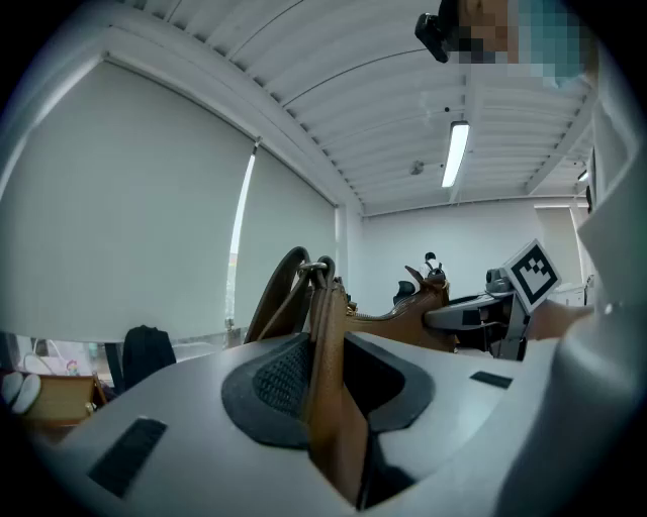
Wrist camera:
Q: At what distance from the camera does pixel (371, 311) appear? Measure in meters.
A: 3.009 meters from the camera.
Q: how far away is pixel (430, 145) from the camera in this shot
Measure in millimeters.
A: The depth is 1565 millimeters.
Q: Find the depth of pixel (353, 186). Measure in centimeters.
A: Around 272.9 centimeters.
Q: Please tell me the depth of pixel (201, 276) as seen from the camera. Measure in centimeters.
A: Pixel (201, 276) sits about 89.1 centimeters away.
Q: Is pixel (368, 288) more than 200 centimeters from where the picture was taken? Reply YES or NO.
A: YES.
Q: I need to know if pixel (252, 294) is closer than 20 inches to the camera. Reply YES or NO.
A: NO.
